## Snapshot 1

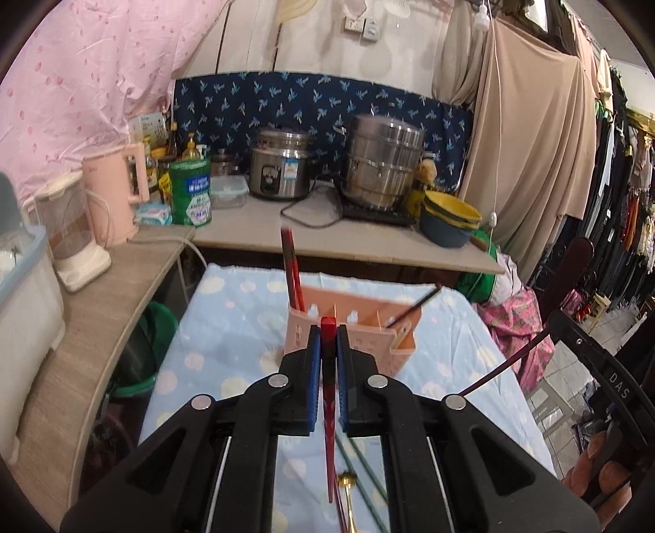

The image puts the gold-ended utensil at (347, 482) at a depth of 231 millimeters.
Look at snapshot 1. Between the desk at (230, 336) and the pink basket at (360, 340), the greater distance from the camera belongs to the desk.
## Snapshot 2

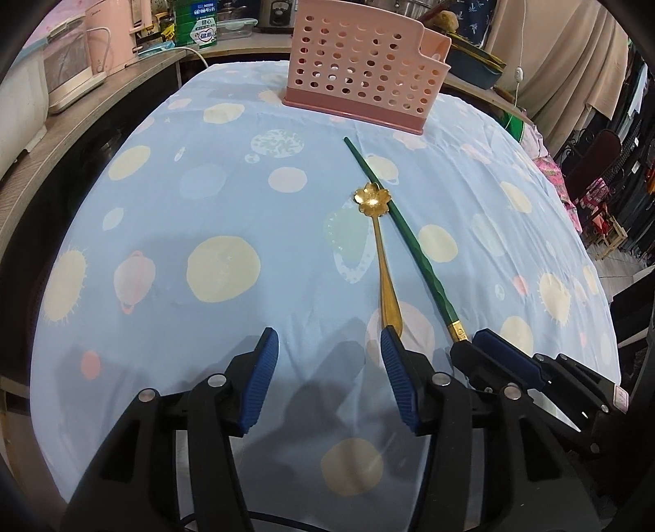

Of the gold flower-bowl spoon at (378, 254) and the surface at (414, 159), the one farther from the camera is the surface at (414, 159).
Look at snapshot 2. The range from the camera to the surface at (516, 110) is 562 millimeters.
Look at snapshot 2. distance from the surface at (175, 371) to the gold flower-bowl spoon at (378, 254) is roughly 145 millimeters
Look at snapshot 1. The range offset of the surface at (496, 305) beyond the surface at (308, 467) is 627 millimeters.
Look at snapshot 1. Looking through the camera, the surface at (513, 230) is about 1126 millimeters away.
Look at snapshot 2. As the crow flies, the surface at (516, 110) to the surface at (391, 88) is 752 millimeters.
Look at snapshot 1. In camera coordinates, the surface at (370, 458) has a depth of 270 millimeters.
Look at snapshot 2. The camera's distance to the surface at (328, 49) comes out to 197 millimeters.
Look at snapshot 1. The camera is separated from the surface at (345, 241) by 724 millimeters.
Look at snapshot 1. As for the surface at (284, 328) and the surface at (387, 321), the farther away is the surface at (284, 328).
